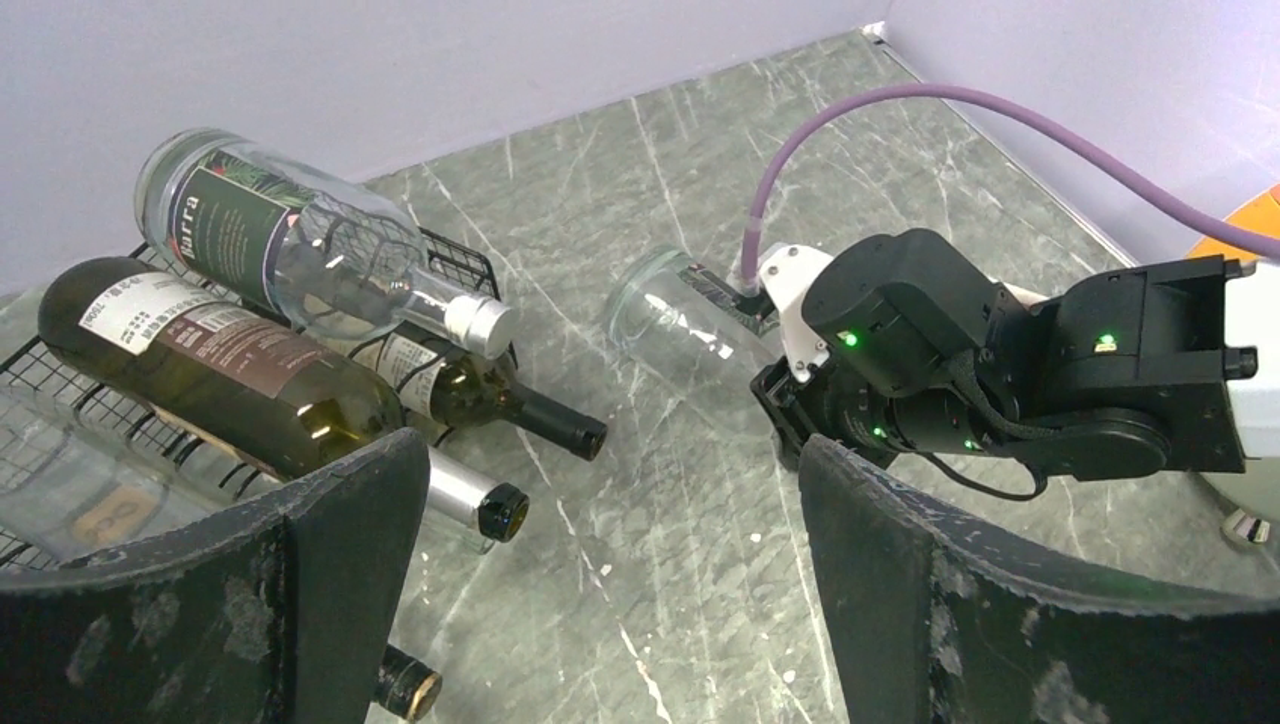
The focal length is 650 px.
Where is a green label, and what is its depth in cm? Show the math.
Pixel: (237, 204)
Edges: (214, 280), (262, 168)
Apparent span = √((262 − 214)² + (280 − 168)²) = 122 px
Actual span ≈ 7.2 cm
Distance from the camera = focal length × actual span ÷ apparent span = 650 × 7.2 ÷ 122 = 38.4 cm
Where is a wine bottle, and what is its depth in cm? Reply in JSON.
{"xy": [459, 388], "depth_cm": 45.8}
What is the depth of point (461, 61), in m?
0.603
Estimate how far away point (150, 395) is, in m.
0.342
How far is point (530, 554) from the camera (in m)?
0.467
